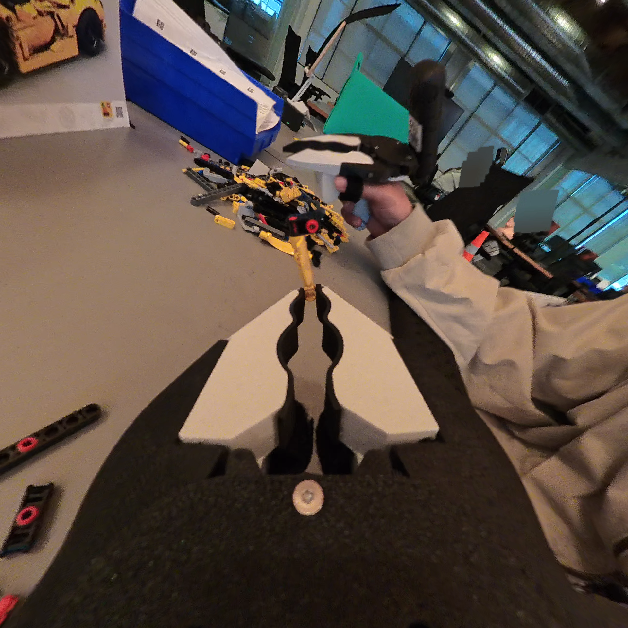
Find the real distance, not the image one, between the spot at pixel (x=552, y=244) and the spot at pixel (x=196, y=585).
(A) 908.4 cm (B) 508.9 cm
(B) 508.9 cm

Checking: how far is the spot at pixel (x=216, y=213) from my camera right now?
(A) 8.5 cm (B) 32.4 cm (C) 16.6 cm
(B) 32.4 cm

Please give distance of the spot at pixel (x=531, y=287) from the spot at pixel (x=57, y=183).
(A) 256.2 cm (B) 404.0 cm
(B) 404.0 cm

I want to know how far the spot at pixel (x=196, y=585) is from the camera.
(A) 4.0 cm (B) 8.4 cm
(A) 4.0 cm

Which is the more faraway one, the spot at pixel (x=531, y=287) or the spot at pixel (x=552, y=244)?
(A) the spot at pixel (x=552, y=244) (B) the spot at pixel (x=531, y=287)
(A) the spot at pixel (x=552, y=244)

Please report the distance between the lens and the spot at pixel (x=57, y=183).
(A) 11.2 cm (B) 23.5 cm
(B) 23.5 cm

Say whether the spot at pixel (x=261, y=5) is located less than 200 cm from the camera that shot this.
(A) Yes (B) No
(B) No

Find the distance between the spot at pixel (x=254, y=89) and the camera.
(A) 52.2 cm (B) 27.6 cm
(A) 52.2 cm

